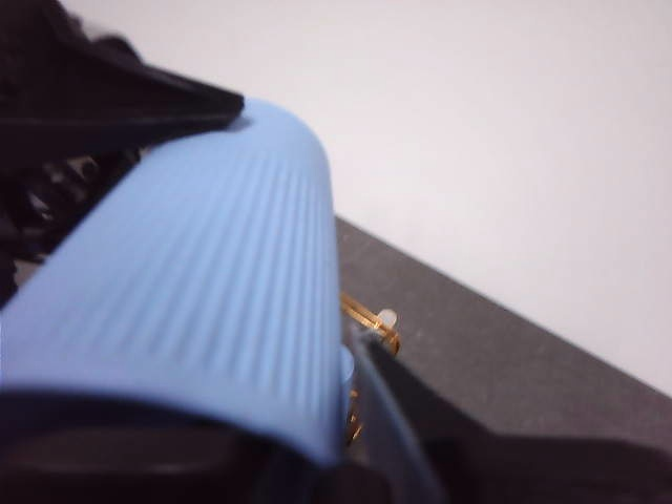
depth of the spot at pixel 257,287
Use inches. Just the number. 3.6
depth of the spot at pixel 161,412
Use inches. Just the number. 2.7
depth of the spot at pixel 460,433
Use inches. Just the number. 3.2
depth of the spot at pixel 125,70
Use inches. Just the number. 5.3
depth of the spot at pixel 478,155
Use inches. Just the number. 29.6
